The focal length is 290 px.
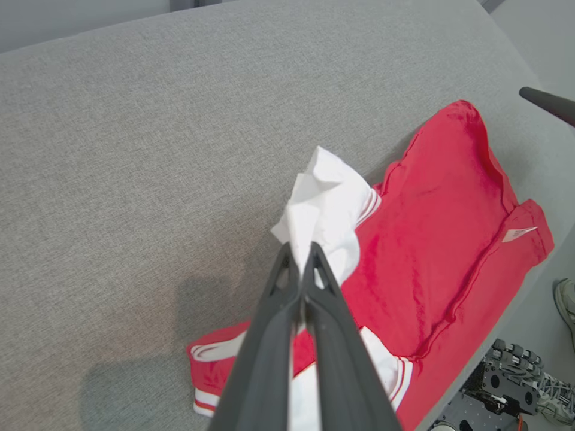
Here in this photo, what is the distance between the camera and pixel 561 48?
82.2 cm

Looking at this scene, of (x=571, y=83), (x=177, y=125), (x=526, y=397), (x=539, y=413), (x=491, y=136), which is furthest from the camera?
(x=571, y=83)

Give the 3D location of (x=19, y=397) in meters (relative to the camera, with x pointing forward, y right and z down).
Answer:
(0.176, -0.164, 0.111)

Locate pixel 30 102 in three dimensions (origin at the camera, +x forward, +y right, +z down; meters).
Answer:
(0.245, -0.206, -0.091)

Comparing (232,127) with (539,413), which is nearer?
(232,127)

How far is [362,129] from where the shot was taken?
35.0cm

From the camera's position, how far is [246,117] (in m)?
0.302

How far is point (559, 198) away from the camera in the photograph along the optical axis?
17.67 inches

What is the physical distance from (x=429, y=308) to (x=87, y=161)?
33.1 centimetres

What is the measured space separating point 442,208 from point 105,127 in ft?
1.123

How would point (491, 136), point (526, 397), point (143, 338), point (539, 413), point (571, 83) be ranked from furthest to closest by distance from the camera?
point (571, 83)
point (539, 413)
point (526, 397)
point (491, 136)
point (143, 338)

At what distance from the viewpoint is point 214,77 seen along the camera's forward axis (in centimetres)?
30.9

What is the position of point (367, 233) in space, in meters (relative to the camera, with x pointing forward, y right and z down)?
(0.276, 0.077, 0.017)

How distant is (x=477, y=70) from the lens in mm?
476

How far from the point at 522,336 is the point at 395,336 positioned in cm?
79.4

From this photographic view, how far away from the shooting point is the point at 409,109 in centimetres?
39.6

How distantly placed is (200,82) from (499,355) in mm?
710

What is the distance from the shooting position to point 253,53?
340 mm

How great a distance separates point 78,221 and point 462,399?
69.7 cm

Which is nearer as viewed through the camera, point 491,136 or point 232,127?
point 232,127

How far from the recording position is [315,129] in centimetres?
32.6

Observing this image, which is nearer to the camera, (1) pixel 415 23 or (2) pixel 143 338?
(2) pixel 143 338

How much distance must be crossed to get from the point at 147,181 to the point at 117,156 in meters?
0.031
